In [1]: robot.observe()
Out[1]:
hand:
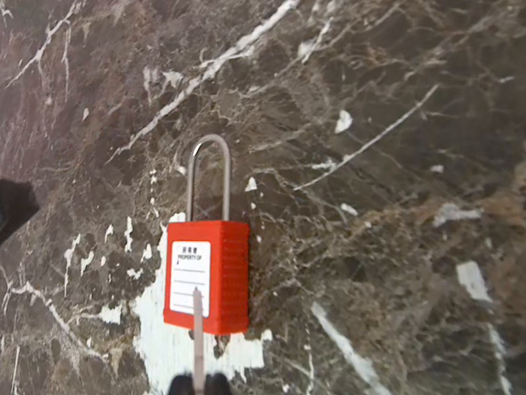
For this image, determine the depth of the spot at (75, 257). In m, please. 0.310 meters
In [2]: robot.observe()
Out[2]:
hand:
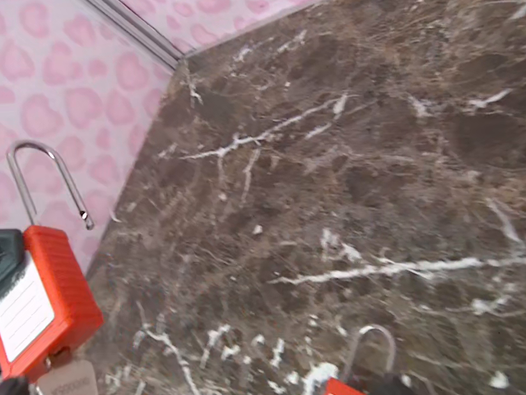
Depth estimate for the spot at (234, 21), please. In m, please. 0.693 meters
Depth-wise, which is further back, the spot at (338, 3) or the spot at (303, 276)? the spot at (338, 3)
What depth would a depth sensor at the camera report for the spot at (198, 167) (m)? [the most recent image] 0.576 meters
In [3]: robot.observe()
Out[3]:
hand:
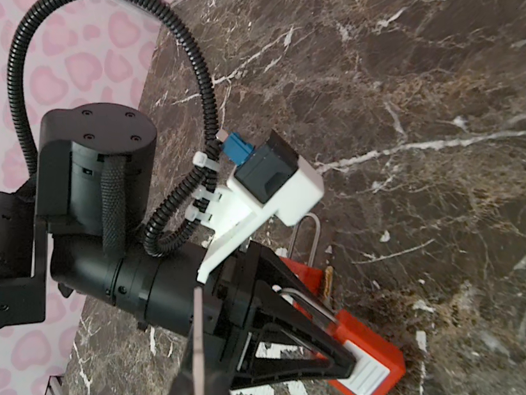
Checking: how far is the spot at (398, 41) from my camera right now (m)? 0.370 meters
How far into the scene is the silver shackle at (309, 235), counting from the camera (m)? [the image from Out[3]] 0.394 meters
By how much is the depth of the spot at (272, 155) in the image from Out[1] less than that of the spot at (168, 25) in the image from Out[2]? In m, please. 0.564 meters
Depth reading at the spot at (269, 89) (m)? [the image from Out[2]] 0.536 meters
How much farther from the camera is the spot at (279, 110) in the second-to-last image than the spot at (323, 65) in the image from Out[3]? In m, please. 0.071 meters
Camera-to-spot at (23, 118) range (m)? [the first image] 0.417 meters
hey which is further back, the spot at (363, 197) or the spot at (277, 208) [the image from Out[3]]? the spot at (363, 197)
